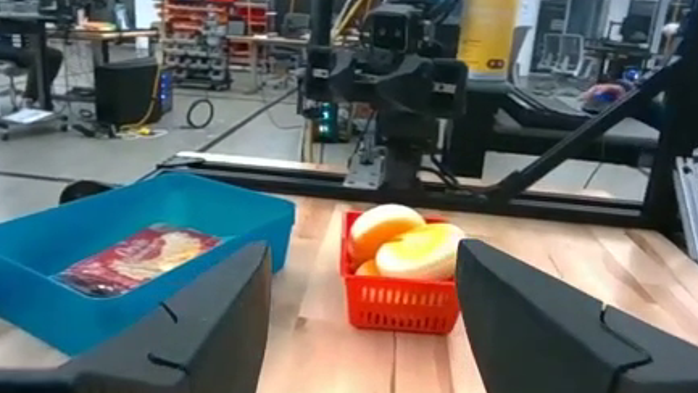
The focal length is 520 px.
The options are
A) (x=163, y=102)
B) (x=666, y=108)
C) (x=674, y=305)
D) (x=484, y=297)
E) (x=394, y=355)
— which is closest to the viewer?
(x=484, y=297)

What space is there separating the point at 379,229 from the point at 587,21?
15.596 ft

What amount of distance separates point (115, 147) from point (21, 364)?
3.774 m

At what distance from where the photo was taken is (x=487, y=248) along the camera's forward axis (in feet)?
0.335

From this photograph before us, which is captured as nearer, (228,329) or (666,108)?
(228,329)

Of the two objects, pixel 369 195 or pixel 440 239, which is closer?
pixel 440 239

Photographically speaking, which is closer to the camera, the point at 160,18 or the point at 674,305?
the point at 674,305

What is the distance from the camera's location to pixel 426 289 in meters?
0.445

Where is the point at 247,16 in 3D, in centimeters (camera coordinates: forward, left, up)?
(517.9, 103.5, 183.2)

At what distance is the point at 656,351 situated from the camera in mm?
65

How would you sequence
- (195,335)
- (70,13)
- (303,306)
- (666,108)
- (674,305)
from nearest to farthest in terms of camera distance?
(195,335) < (303,306) < (674,305) < (666,108) < (70,13)

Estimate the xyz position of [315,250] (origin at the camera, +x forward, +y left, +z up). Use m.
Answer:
(0.609, 0.040, -0.062)

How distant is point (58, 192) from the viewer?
2914 mm

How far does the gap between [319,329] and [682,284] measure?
16.38 inches

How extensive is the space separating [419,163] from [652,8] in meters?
4.534

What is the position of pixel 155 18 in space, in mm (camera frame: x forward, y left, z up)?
(5077, 1955, 1799)

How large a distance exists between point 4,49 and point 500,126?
427.4 centimetres

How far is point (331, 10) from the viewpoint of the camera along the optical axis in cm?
114.4

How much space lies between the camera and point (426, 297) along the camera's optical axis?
44.9 cm

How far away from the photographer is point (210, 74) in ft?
17.475

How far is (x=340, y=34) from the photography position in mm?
1202

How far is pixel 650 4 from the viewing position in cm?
432.1

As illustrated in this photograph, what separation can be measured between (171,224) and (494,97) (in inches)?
28.81
